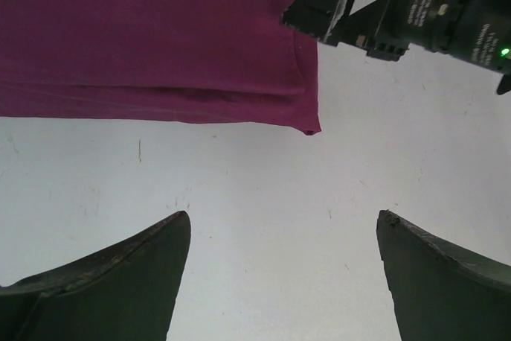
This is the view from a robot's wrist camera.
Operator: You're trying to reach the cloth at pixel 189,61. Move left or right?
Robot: Left
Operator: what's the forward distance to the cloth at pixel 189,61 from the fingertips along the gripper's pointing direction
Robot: About 19.7 centimetres
